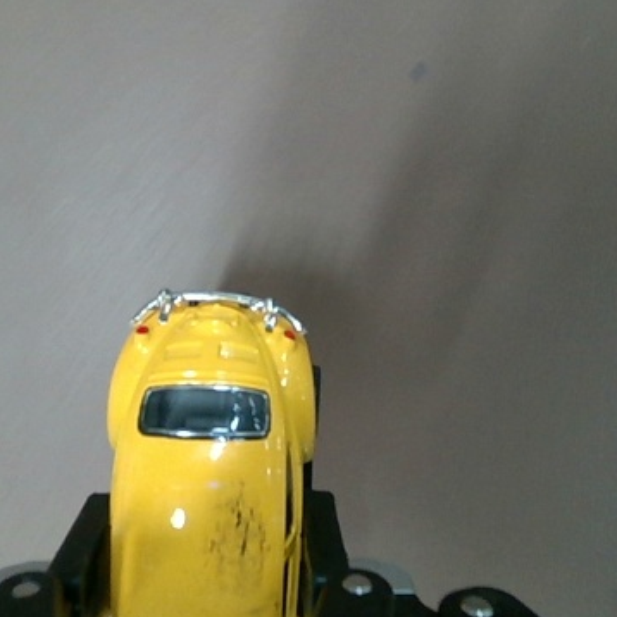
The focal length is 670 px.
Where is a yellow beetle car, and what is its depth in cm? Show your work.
Pixel: (212, 407)
Edges: (113, 486), (304, 488)
Span in the image = √((304 - 113)² + (488 - 486)²) = 191 px
True span ≈ 3.6 cm
Distance from the camera = focal length × true span / span in the image = 670 × 3.6 / 191 = 12.6 cm
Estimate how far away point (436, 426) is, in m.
0.209
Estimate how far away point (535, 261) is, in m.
0.199
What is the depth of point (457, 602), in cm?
11.0
